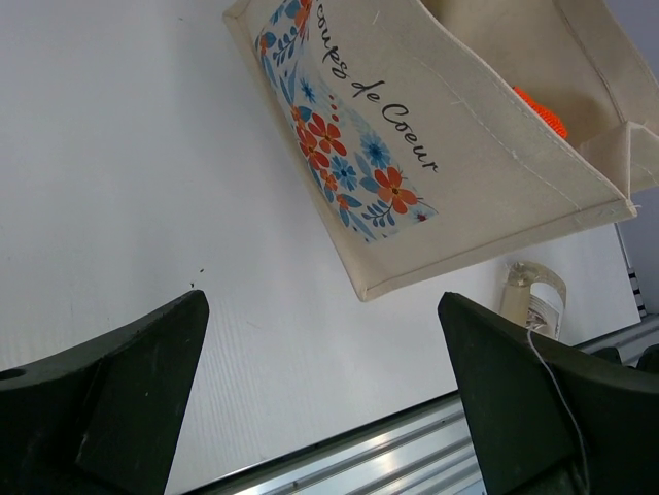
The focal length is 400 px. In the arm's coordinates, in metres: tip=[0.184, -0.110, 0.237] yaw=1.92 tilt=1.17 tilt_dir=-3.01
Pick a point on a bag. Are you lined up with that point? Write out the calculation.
Bag: at (430, 169)
Where the gripper would land, going straight down: (204, 329)
Gap right in the image: about 0.101 m
Gap up in the image: about 0.099 m
Image right, in the arm's axes = (cos(yaw), sin(yaw)) = (cos(1.92), sin(1.92)) = (-0.342, 0.940)
Image up, in the arm's axes = (-sin(yaw), cos(yaw)) = (-0.940, -0.342)
Move = gap right * image right + gap up * image up = 0.101 * (-0.342, 0.940) + 0.099 * (-0.940, -0.342) = (-0.128, 0.061) m
Goal = tip + move = (0.184, -0.110) + (-0.128, 0.061) = (0.056, -0.049) m
Length of the move = sqrt((-0.128)^2 + 0.061^2) = 0.142 m
Lined up (within 0.02 m)? 0.142 >= 0.02, so no
